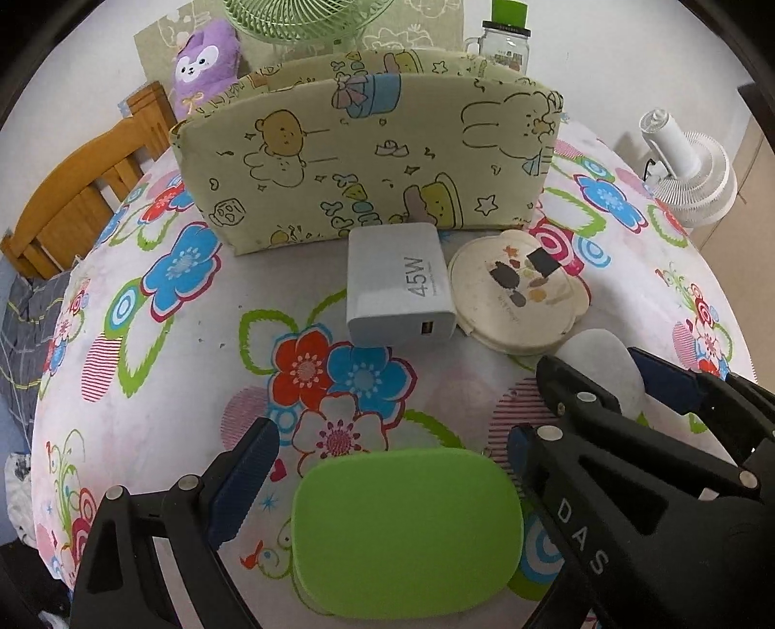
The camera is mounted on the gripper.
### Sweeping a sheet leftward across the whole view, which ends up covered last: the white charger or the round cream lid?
the white charger

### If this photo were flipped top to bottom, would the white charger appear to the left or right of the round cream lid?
left

